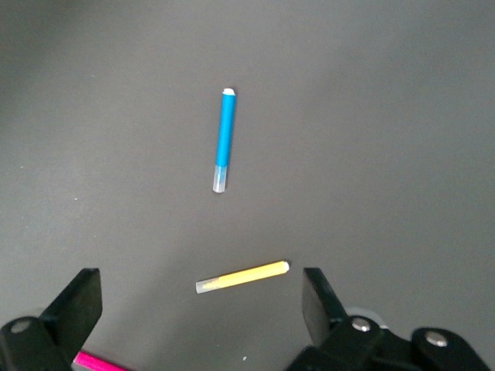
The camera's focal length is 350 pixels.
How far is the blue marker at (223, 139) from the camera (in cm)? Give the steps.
Physical size ≈ 13.7 cm
Endpoints: (218, 192), (229, 88)
Size in pixels = sqrt((229 - 218)^2 + (192 - 88)^2) = 105 px
Distance from the camera = focal length * physical size / size in pixels = 350 * 13.7 / 105 = 45.7 cm
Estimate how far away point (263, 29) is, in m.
0.420
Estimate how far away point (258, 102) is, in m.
0.437
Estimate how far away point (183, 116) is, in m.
0.442
